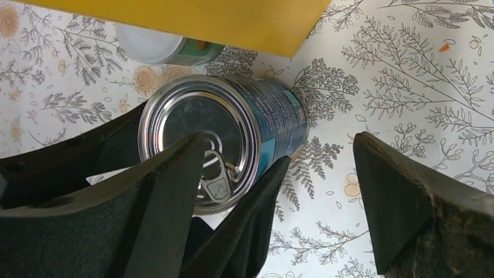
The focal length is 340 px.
How far the fingers are from the pale-lidded can at (x=252, y=124)?
Options: 4.9 centimeters | 2.8 centimeters
4.9 centimeters
Depth to the white lid at (x=148, y=46), please.
Options: 8.4 centimeters | 4.8 centimeters | 26.5 centimeters | 14.9 centimeters
26.5 centimeters
Estimate how far the white lid at (x=148, y=46) sits to the left or right of the gripper tips.
Options: 10.3 centimeters to the right | 10.3 centimeters to the left
10.3 centimeters to the left
